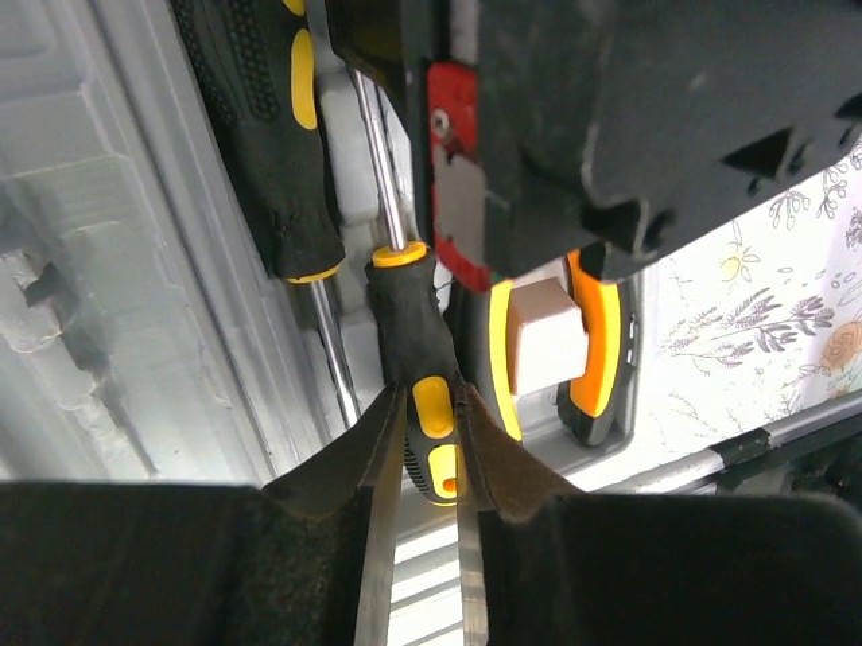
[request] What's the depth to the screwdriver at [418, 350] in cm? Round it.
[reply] 14
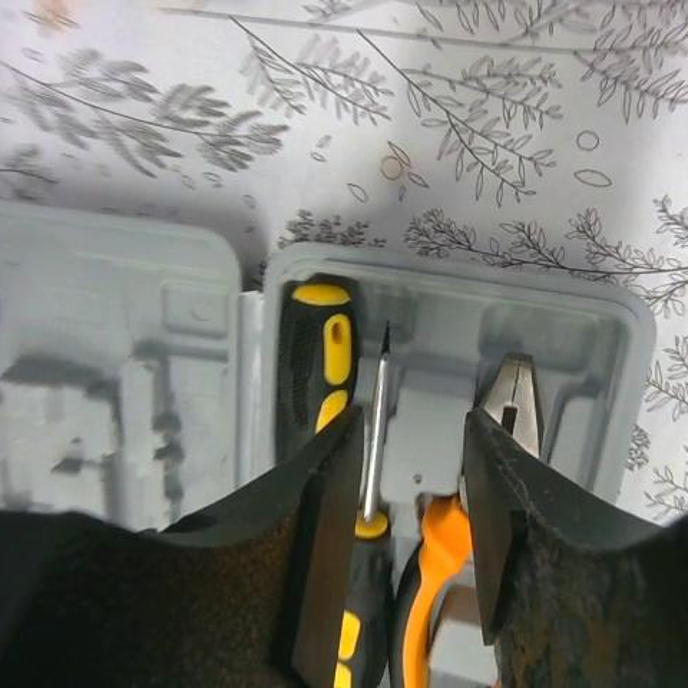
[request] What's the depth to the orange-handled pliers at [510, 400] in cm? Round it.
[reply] 18
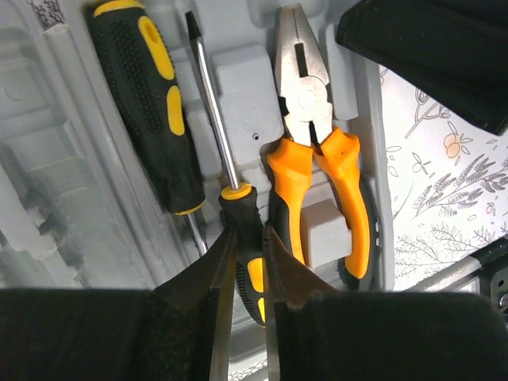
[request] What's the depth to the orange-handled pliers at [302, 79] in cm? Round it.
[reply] 13
